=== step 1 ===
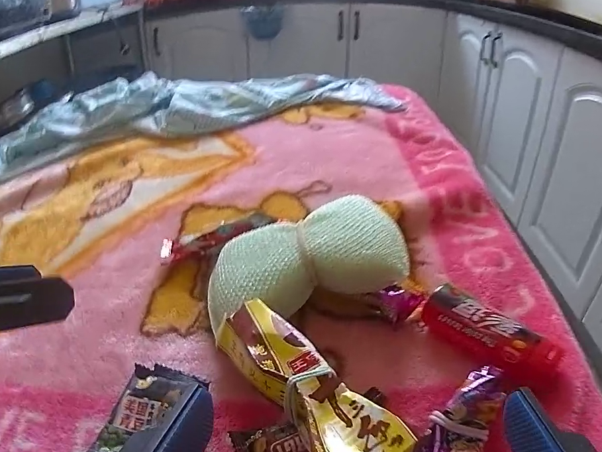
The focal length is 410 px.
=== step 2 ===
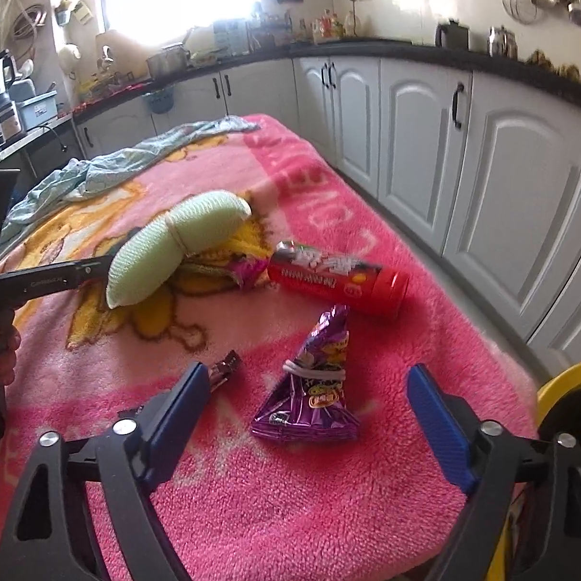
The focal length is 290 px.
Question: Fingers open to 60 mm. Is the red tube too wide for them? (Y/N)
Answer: N.

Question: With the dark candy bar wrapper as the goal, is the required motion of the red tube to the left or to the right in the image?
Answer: Left.

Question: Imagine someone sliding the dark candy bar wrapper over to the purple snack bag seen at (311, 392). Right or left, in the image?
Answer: Right.

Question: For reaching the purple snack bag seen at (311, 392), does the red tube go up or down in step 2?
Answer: Down.

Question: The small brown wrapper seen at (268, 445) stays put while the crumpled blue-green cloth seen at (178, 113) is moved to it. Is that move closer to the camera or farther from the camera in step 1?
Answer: Closer.

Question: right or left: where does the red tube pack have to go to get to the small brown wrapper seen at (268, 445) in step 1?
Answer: Left.

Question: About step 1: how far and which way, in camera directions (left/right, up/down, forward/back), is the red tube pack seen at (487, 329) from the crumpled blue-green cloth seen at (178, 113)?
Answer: Right by 332 mm; down by 267 mm; back by 267 mm.

